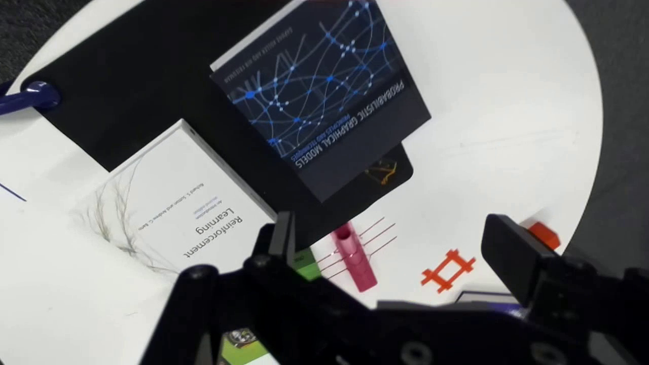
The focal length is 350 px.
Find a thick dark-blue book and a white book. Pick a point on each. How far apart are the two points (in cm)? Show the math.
Thick dark-blue book: pixel (324, 96), depth ≈ 44.4 cm
White book: pixel (187, 202), depth ≈ 46.7 cm
Gap in the image plane ≈ 23.0 cm
Depth gap = 46.7 − 44.4 = 2.3 cm
Distance = √(gap in the image plane² + depth gap²) = √(23.0² + 2.3²) = 23.1 cm
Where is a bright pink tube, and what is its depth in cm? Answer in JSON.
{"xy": [354, 257], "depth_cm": 63.6}
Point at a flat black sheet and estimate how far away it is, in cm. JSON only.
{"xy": [142, 70], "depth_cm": 41.4}
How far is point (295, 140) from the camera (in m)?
0.459
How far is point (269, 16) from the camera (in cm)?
42.5
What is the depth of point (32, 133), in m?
0.411
